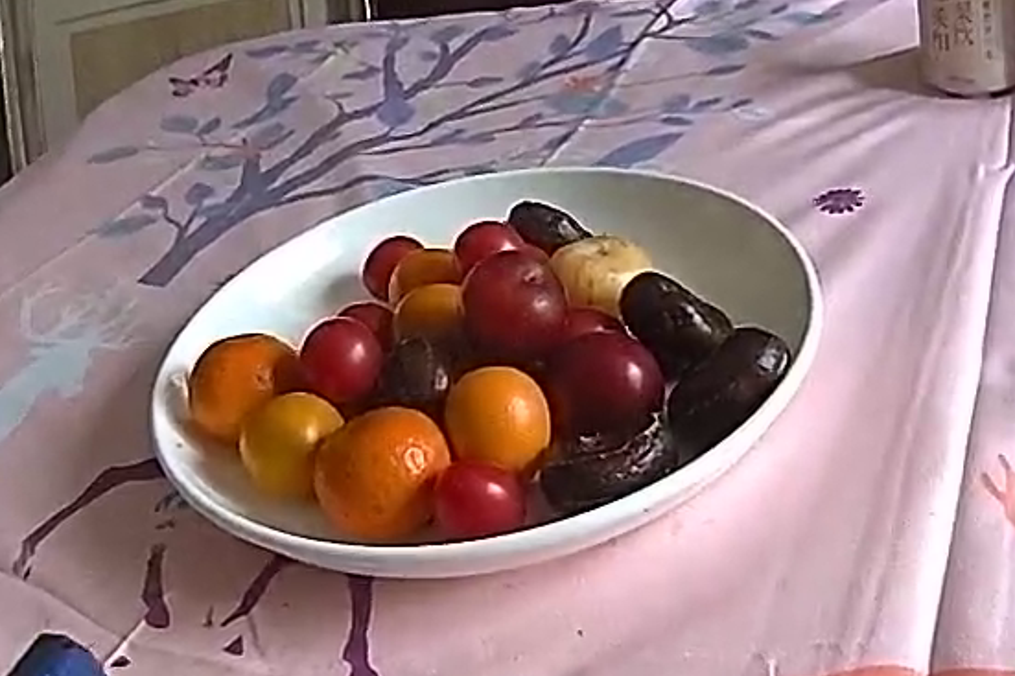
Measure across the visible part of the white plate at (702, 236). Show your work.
True size ≈ 25.1 cm
Opposite edges: (155, 442), (819, 303)
Size in pixels = sqrt((819 - 155)^2 + (442 - 303)^2) = 678 px
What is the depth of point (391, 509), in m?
0.353
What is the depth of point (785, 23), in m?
0.777
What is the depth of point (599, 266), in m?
0.445
